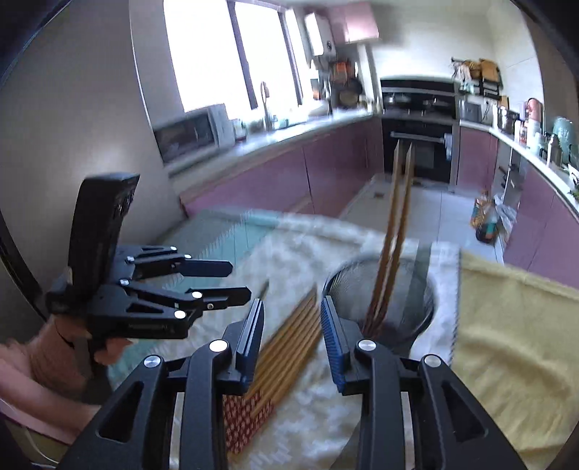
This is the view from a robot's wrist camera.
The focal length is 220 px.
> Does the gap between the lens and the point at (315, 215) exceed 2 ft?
yes
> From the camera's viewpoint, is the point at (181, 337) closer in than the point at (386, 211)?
yes
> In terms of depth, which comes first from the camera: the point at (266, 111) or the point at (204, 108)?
point at (204, 108)
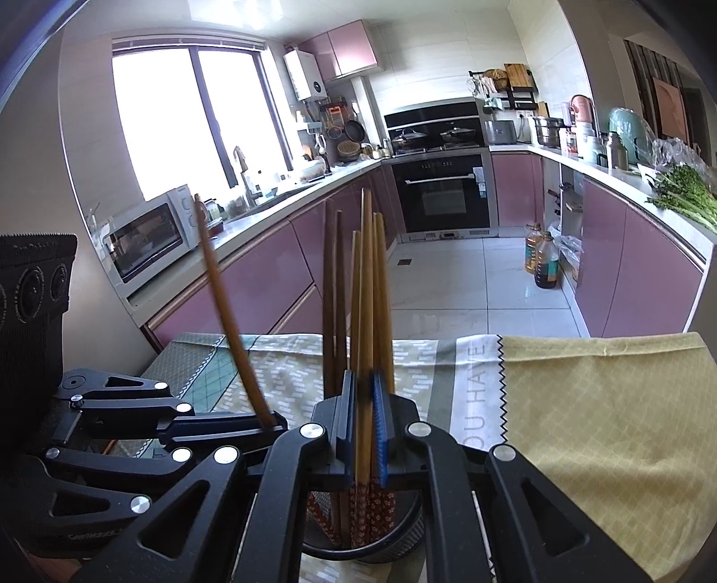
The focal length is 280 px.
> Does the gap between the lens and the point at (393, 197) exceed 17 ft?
no
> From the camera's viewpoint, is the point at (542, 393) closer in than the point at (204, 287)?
yes
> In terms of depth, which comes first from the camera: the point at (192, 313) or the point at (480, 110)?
point at (192, 313)
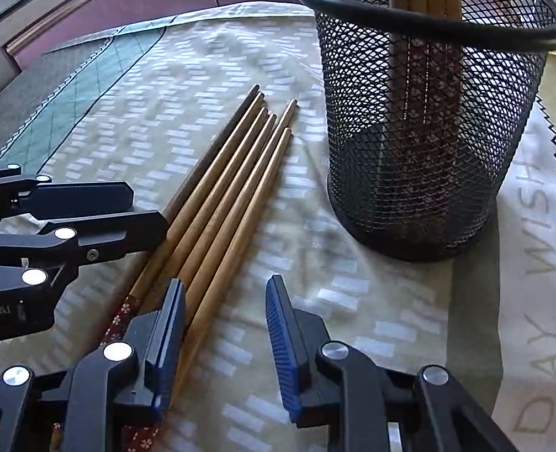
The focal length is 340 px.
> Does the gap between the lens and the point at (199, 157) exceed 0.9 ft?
no
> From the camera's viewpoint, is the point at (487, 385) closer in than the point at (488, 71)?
no
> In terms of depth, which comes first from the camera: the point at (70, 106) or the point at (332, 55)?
point at (332, 55)
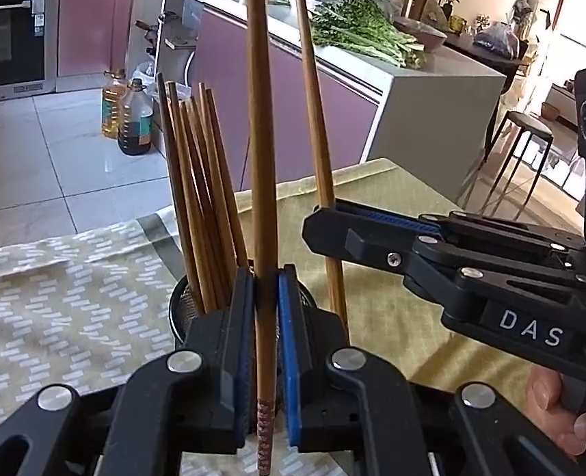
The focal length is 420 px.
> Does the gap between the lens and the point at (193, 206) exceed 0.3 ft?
yes
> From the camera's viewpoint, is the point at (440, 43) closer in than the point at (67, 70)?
yes
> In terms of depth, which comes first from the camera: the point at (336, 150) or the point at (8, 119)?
point at (336, 150)
